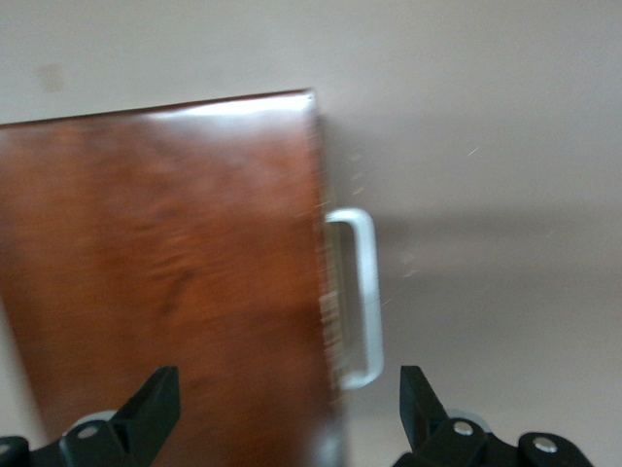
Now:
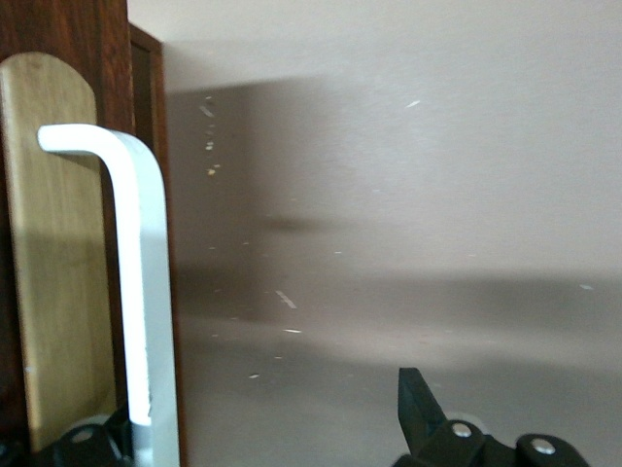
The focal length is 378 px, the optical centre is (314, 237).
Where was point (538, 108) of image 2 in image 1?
[532, 152]
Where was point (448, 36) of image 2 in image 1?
[491, 117]
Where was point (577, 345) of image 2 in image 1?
[548, 257]
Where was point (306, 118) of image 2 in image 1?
[418, 158]
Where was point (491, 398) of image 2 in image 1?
[511, 288]
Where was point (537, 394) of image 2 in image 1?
[532, 282]
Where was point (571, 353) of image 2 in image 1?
[546, 261]
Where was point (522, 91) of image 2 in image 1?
[525, 144]
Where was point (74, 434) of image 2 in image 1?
on the gripper
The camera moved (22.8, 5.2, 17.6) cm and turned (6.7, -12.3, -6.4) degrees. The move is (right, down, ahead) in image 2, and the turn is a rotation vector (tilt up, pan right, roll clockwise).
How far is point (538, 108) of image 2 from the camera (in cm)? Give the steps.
Match in image 1: (532, 152)
Lens distortion: small
Without the rotation = (532, 152) rotated by (-6.7, 12.3, 6.4) degrees = (660, 220)
Disparity in x = 660 - 538 = 122 px
Pixels from centre = 660 - 314 = 346 px
Depth = (focal length · move right - pixels from centre · move ahead) / disparity = (378 · 22.8 - 346 · 17.6) / 122 = (8618.4 - 6089.6) / 122 = 2528.8 / 122 = 20.7 cm
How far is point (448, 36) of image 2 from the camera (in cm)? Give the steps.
Match in image 1: (491, 117)
Lens distortion: small
Without the rotation = (491, 117) rotated by (-6.7, 12.3, 6.4) degrees = (607, 178)
Disparity in x = 607 - 448 = 159 px
Pixels from centre = 607 - 314 = 293 px
Depth = (focal length · move right - pixels from centre · move ahead) / disparity = (378 · 22.8 - 293 · 17.6) / 159 = (8618.4 - 5156.8) / 159 = 3461.6 / 159 = 21.8 cm
